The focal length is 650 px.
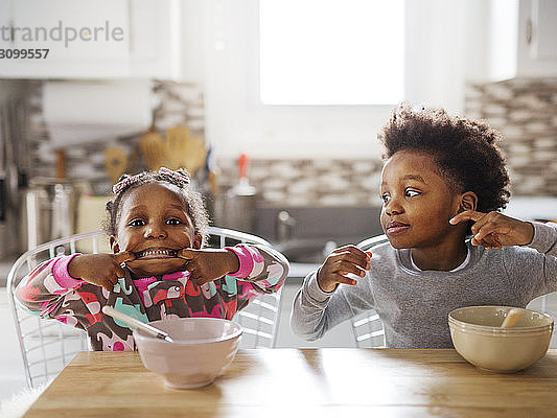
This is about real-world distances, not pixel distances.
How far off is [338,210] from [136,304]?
1.24 metres

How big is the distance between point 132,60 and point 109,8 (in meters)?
0.16

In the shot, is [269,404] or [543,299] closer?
[269,404]

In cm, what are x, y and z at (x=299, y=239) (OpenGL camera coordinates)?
(8, -11, -233)

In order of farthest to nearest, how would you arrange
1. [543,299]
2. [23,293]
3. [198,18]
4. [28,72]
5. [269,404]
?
[198,18] → [28,72] → [543,299] → [23,293] → [269,404]

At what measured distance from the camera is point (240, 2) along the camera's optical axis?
7.60ft

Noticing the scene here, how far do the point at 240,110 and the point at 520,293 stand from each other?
1407 millimetres

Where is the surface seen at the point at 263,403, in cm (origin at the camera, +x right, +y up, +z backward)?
(-2, -24, -81)

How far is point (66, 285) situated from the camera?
115 cm

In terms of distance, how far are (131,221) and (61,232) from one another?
918 millimetres

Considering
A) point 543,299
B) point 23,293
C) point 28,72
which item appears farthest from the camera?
point 28,72

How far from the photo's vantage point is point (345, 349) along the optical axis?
103 centimetres

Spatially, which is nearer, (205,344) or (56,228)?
(205,344)

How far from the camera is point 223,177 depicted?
2.38 metres

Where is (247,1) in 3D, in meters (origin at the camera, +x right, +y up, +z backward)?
(-0.11, 0.74, -2.33)

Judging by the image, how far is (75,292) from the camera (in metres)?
1.23

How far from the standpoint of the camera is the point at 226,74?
2.35 m

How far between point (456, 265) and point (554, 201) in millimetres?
1122

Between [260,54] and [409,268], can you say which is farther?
[260,54]

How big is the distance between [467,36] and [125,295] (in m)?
1.65

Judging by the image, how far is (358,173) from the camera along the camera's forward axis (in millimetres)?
2395

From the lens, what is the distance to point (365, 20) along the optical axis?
2374mm

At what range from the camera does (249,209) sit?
88.6 inches
